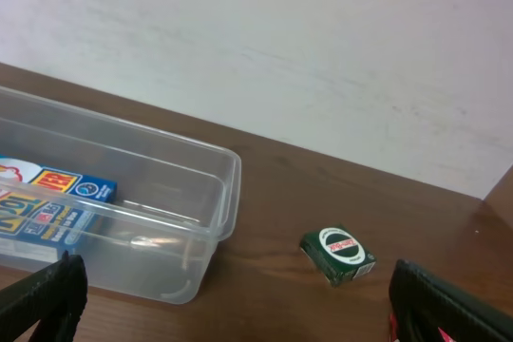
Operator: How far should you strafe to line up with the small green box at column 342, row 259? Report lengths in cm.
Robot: Roughly 11.4 cm to the right for the small green box.
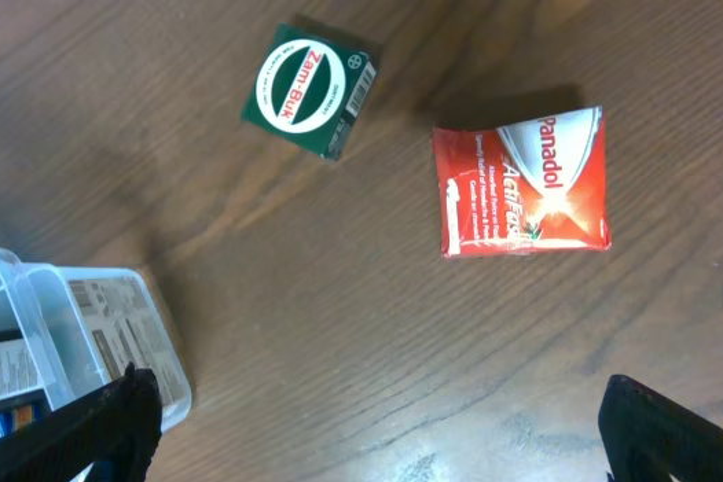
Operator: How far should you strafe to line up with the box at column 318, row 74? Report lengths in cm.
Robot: Roughly 3.7 cm to the left for the box at column 318, row 74.
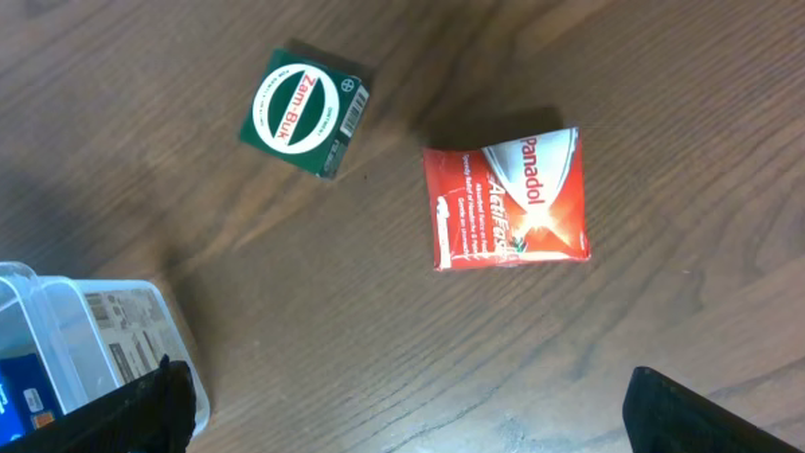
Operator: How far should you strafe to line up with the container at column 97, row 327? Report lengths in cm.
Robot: Roughly 17.4 cm to the left for the container at column 97, row 327.
